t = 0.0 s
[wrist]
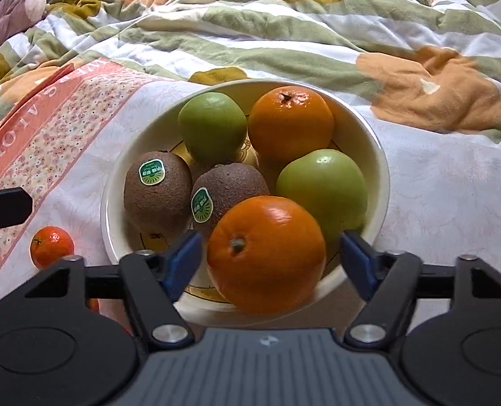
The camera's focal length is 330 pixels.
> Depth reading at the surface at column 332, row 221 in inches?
about 7.3in
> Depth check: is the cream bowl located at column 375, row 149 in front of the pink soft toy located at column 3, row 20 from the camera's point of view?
yes
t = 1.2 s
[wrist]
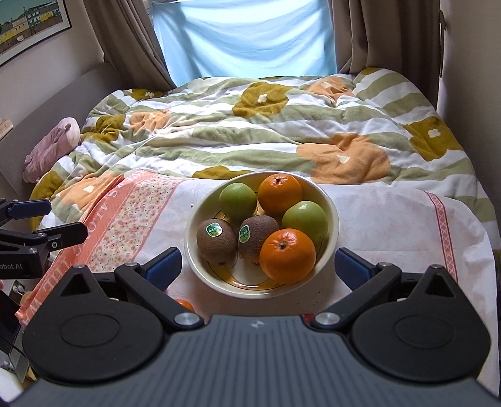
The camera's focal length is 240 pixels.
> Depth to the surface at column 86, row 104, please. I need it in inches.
about 45.1in
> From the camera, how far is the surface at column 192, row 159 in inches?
about 33.0in
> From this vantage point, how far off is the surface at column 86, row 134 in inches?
about 40.0in
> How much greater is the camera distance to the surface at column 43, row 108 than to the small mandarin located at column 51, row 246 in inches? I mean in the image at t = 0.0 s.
about 6.2in
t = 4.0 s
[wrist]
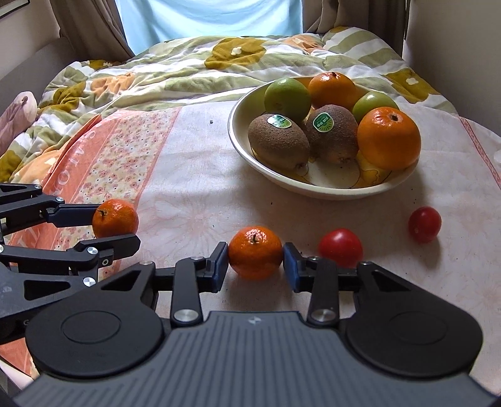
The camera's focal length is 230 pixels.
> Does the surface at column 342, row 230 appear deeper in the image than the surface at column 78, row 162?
no
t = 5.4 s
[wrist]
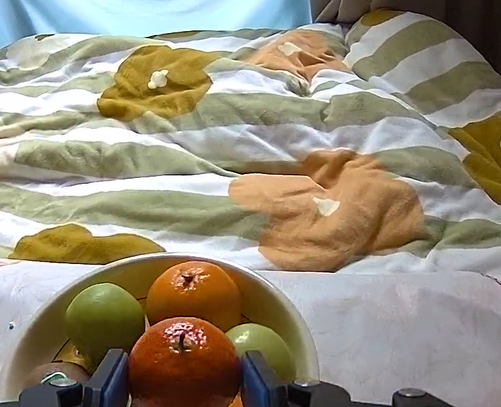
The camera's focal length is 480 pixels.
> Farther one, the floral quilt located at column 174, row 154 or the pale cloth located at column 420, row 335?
the floral quilt
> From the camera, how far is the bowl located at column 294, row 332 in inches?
about 11.5in
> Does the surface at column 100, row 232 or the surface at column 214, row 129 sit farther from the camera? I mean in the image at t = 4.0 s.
the surface at column 214, row 129
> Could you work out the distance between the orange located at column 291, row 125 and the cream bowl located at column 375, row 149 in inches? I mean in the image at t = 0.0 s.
about 2.3in
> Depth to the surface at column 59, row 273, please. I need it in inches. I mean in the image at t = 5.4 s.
about 15.6in
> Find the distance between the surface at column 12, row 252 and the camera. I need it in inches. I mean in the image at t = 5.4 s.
about 26.8in
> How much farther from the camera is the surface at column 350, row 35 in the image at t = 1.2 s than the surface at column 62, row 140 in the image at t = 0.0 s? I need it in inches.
21.2in
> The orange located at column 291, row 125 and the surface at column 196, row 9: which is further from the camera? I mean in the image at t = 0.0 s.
the surface at column 196, row 9
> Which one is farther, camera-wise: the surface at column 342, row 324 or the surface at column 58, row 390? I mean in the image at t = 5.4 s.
the surface at column 342, row 324
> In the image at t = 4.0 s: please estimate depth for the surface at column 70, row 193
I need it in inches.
about 9.3in
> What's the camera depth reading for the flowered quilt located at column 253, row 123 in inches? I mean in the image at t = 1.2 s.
about 34.0in
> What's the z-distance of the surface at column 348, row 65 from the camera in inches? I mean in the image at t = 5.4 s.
about 42.6in
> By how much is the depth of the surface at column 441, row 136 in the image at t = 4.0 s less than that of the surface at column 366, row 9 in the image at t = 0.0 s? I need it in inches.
14.5in
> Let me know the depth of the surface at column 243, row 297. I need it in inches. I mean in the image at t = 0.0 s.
about 6.2in
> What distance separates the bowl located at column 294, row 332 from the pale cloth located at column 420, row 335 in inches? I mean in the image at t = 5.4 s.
about 3.9in
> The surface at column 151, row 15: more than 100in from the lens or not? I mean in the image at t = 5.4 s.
no
